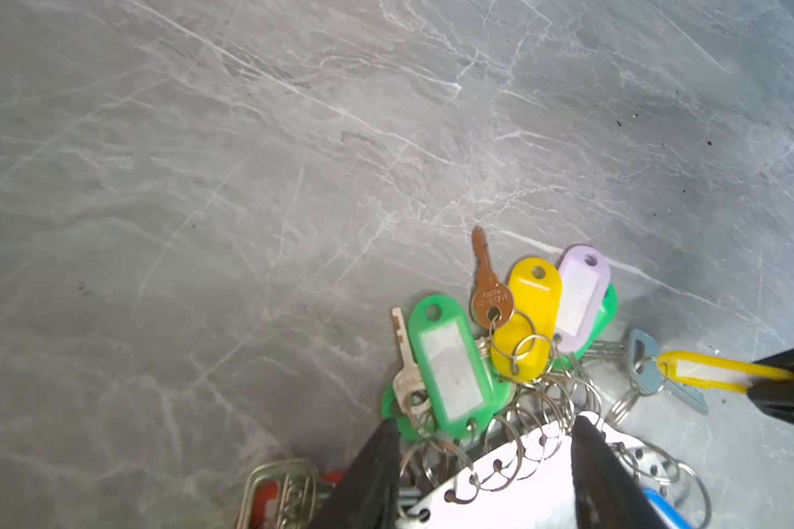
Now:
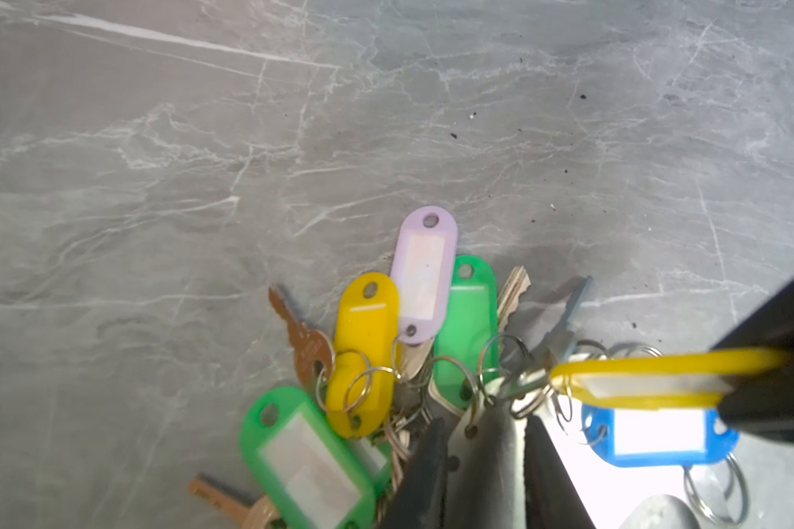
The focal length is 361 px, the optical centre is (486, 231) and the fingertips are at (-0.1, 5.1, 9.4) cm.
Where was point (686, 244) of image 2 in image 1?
[742, 281]
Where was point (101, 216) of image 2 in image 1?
[356, 45]
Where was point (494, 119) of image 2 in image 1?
[648, 126]
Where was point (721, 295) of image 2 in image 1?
[752, 325]
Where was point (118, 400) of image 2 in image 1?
[349, 194]
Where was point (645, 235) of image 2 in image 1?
[719, 262]
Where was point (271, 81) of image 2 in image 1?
[501, 6]
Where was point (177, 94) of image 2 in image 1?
out of view
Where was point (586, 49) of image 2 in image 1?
[720, 108]
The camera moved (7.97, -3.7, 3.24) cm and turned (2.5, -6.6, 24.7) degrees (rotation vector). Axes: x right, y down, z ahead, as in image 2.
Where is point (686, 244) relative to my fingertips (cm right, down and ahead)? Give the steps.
Match in image 1: (742, 281)
Lens distortion: small
With the camera's turn undone = (742, 281) rotated by (-2.5, 6.6, -24.7) degrees = (810, 170)
Shift in x = 810 − 686 = 124 px
Pixels from centre = 810 − 486 = 324 px
Depth = (focal length × move right − pixels from centre × move ahead) ÷ shift = (361 × 7.97 − 324 × 3.24) ÷ 124 = (2877.17 − 1049.76) ÷ 124 = 1827.41 ÷ 124 = 14.7 cm
Right of the camera = (x − centre x) × depth ÷ focal length = (686 − 486) × 14.7 ÷ 361 = 8.1 cm
Down from the camera = (y − centre y) × depth ÷ focal length = (244 − 231) × 14.7 ÷ 361 = 0.5 cm
Offset = (right, down, depth) − fingertips = (8.1, 0.5, 14.7) − (-0.1, 5.1, 9.4) = (8.2, -4.6, 5.3) cm
Between the fingers? no
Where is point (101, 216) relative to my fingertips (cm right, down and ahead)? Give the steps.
Match in image 1: (356, 45)
Lens distortion: small
With the camera's turn undone = (356, 45) rotated by (-2.5, 6.6, -24.7) degrees = (344, 130)
Shift in x = 344 − 101 = 243 px
Pixels from centre = 344 − 486 = -142 px
Depth = (focal length × move right − pixels from centre × move ahead) ÷ shift = (361 × 7.97 − (-142) × 3.24) ÷ 243 = (2877.17 − (-460.08)) ÷ 243 = 3337.25 ÷ 243 = 13.7 cm
Right of the camera = (x − centre x) × depth ÷ focal length = (101 − 486) × 13.7 ÷ 361 = -14.6 cm
Down from the camera = (y − centre y) × depth ÷ focal length = (216 − 231) × 13.7 ÷ 361 = -0.6 cm
Offset = (right, down, depth) − fingertips = (-14.6, -0.6, 13.7) − (-0.1, 5.1, 9.4) = (-14.5, -5.7, 4.3) cm
Between the fingers? no
